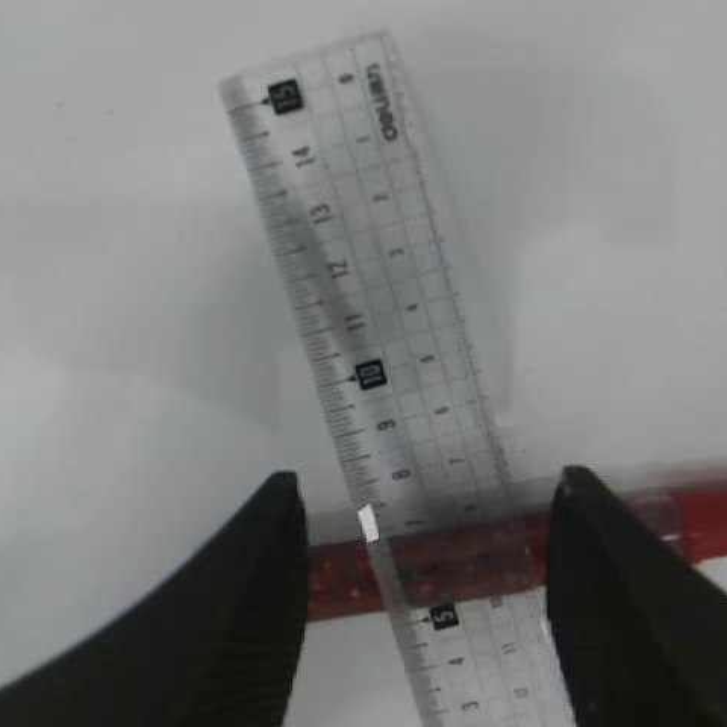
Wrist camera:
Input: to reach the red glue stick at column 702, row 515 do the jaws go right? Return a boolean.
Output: true
